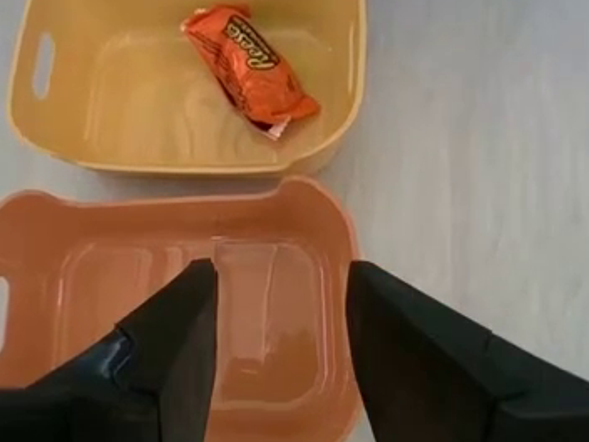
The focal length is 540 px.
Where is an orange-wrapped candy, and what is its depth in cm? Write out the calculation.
Location: (253, 72)
Edge pixels: (207, 10), (289, 122)
Size in the image = sqrt((289 - 207)^2 + (122 - 10)^2) = 139 px
Actual size: about 7.0 cm
Depth = focal length * actual size / size in the image = 540 * 7.0 / 139 = 27.2 cm
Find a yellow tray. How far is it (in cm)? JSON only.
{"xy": [122, 111], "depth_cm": 29.1}
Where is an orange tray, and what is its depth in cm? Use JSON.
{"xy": [82, 256], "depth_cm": 26.9}
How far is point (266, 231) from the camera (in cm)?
25.1
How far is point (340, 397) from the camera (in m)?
0.211
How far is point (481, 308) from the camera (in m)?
0.234
